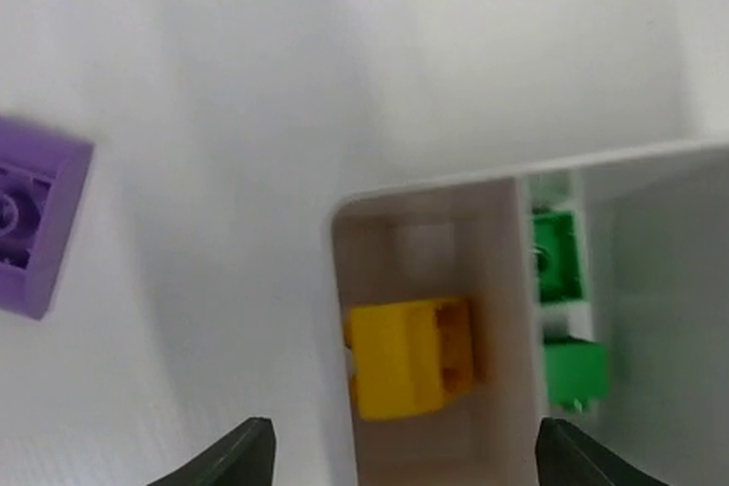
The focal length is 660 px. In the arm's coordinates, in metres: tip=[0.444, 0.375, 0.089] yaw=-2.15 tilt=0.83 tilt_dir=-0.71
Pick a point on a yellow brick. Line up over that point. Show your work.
Yellow brick: pixel (411, 357)
Spot straight below the gripper: (388, 408)
Error right in the image ≈ 0.007 m
Error up in the image ≈ 0.014 m
Image right, in the arm's axes = (cos(yaw), sin(yaw)) = (cos(-2.15), sin(-2.15)) = (-0.547, -0.837)
Image up, in the arm's axes = (-sin(yaw), cos(yaw)) = (0.837, -0.547)
Move = error right × image right + error up × image up = 0.007 × (-0.547, -0.837) + 0.014 × (0.837, -0.547) = (0.008, -0.014) m
New position = tip + move = (0.444, 0.375) + (0.008, -0.014) = (0.452, 0.361) m
Length of the move = √(0.008² + (-0.014)²) = 0.016 m
Lined up already (within 0.02 m)? 0.016 < 0.02, so yes
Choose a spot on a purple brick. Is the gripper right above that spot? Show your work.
Purple brick: pixel (10, 215)
Spot straight below the gripper: (388, 408)
Error right in the image ≈ -0.117 m
Error up in the image ≈ 0.060 m
Image right, in the arm's axes = (cos(yaw), sin(yaw)) = (cos(-2.15), sin(-2.15)) = (-0.547, -0.837)
Image up, in the arm's axes = (-sin(yaw), cos(yaw)) = (0.837, -0.547)
Move = error right × image right + error up × image up = -0.117 × (-0.547, -0.837) + 0.060 × (0.837, -0.547) = (0.114, 0.065) m
New position = tip + move = (0.444, 0.375) + (0.114, 0.065) = (0.558, 0.440) m
Length of the move = √(0.114² + 0.065²) = 0.131 m
Lined up (within 0.02 m)? 0.131 ≥ 0.02, so no
